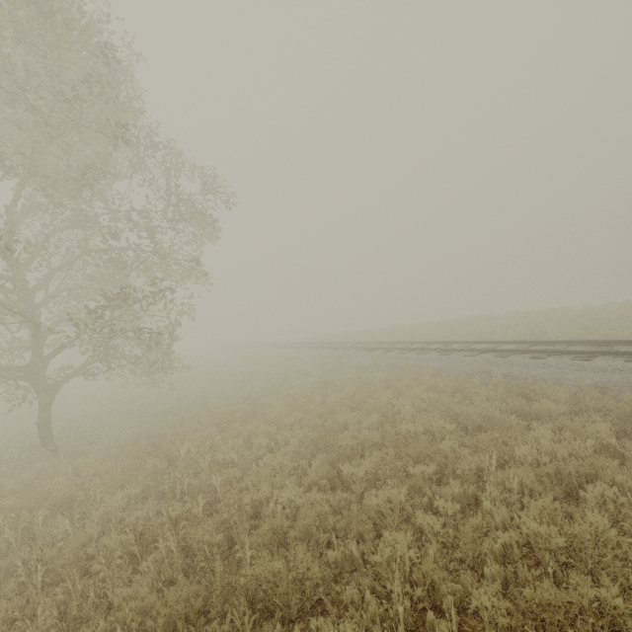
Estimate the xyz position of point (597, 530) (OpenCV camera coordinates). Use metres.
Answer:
(3.44, 2.62, 3.85)

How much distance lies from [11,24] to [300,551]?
12.3 metres

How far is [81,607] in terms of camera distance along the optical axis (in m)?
4.53

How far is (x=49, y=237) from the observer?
1119cm

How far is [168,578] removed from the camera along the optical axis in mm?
4672

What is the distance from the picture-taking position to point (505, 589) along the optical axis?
3779 millimetres

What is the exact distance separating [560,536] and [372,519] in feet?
8.55

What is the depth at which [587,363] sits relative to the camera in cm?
926

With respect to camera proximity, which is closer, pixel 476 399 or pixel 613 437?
pixel 613 437

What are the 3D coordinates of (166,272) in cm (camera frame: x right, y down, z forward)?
(-561, -165, 1186)

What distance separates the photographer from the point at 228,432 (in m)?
9.30

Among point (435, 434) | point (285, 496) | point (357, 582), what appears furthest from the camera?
point (435, 434)

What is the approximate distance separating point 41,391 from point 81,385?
24.6 m

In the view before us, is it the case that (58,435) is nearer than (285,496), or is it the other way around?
(285,496)

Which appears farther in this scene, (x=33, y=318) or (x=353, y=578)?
(x=33, y=318)

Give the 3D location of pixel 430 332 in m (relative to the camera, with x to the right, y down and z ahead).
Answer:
(8.75, 1.25, 24.23)

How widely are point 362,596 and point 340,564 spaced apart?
0.51 m

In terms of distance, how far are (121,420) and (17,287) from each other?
622 centimetres

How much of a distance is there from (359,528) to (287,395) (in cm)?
901

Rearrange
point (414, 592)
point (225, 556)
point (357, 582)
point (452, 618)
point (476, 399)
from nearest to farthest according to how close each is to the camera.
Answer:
point (452, 618) < point (414, 592) < point (357, 582) < point (225, 556) < point (476, 399)

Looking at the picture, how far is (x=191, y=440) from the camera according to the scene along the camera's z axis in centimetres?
996

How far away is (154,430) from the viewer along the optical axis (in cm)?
1234
